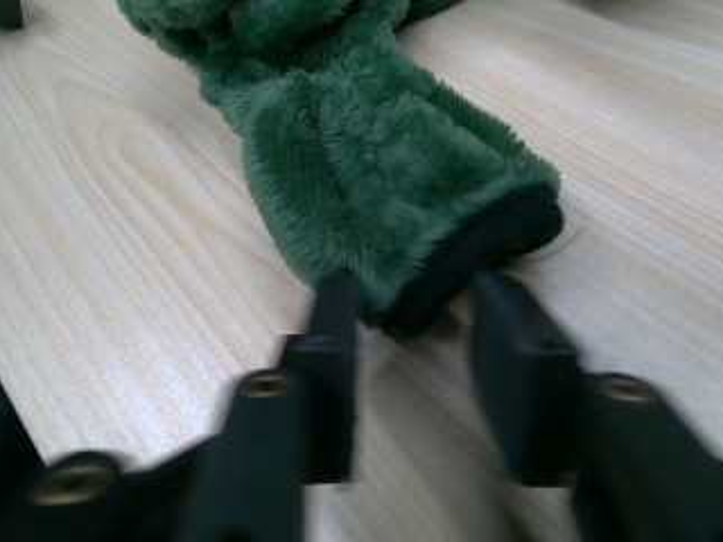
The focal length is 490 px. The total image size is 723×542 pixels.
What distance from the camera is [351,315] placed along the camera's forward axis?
0.262ft

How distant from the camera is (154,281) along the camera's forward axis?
0.141 meters

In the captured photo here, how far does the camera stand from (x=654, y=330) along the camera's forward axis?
109 millimetres

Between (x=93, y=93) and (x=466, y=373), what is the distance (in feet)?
0.570

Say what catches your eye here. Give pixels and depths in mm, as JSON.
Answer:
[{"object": "fuzzy green garment", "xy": [362, 170], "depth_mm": 110}]

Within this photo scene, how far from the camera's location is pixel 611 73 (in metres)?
0.145

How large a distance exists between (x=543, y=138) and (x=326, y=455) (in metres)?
0.108

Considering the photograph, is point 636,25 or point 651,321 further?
point 636,25

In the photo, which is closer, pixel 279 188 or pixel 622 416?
pixel 622 416

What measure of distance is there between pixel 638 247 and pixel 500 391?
0.067m

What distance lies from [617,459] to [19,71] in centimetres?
25.3

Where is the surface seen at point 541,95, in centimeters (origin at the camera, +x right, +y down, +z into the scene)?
(5.4, -5.3, 14.6)

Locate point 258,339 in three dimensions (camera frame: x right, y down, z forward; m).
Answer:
(-0.026, 0.018, 0.126)

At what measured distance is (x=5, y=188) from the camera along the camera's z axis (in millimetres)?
173

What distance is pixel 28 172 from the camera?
17.4cm

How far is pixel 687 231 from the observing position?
0.388ft

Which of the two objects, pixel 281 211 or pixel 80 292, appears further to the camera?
pixel 80 292

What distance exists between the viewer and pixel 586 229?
12.4 cm
